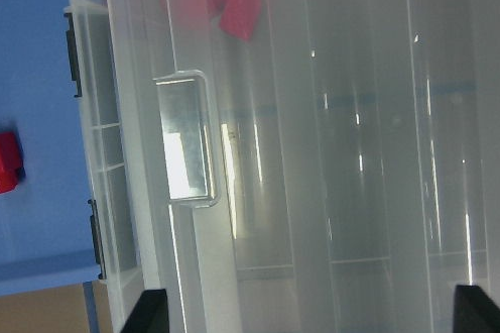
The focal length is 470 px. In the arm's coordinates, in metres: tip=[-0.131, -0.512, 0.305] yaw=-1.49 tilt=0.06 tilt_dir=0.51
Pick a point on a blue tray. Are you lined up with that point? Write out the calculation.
Blue tray: pixel (21, 240)
Spot straight below the gripper: (295, 169)
Error right in the image ≈ -0.283 m
Error up in the image ≈ -0.069 m
Image right, in the arm's axes = (cos(yaw), sin(yaw)) = (cos(-1.49), sin(-1.49)) = (0.081, -0.997)
Image up, in the arm's axes = (-sin(yaw), cos(yaw)) = (0.997, 0.081)
Move = error right × image right + error up × image up = -0.283 × (0.081, -0.997) + (-0.069) × (0.997, 0.081) = (-0.092, 0.277) m
Goal = tip + move = (-0.131, -0.512) + (-0.092, 0.277) = (-0.223, -0.235) m
Length of the move = √((-0.092)² + 0.277²) = 0.292 m
Lined up (within 0.02 m)? 0.292 ≥ 0.02, so no
